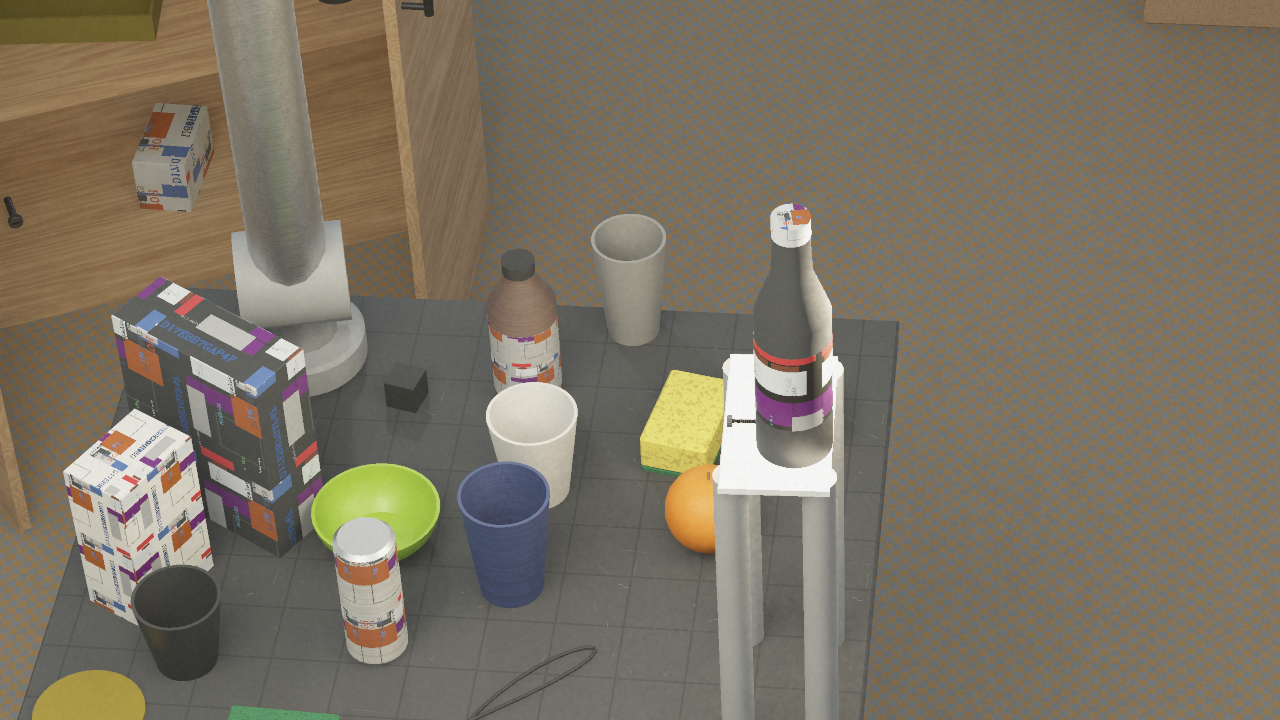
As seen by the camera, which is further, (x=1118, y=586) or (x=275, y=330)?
(x=1118, y=586)

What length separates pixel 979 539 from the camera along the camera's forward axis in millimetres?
4159

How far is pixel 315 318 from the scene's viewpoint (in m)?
3.28

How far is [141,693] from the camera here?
305.8 cm

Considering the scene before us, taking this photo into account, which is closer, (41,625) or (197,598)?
(197,598)

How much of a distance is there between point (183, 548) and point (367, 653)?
194 mm

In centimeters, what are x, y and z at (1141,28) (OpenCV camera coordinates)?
(67.7, -44.8, 484.7)

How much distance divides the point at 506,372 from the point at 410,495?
152 mm

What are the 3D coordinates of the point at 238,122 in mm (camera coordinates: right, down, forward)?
(-346, -204, 3090)

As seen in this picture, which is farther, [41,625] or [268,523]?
[41,625]

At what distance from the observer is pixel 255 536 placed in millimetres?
3179

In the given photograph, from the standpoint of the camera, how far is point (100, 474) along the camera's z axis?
3.03 m

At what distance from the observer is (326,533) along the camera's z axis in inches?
124.74

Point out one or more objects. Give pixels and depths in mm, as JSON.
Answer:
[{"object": "cup", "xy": [507, 530], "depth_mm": 3037}, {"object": "bottle", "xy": [523, 325], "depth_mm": 3219}]

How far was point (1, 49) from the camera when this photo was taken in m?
4.37

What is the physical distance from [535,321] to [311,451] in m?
0.24

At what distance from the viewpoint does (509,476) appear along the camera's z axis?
3.10 meters

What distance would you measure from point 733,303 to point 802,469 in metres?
1.70
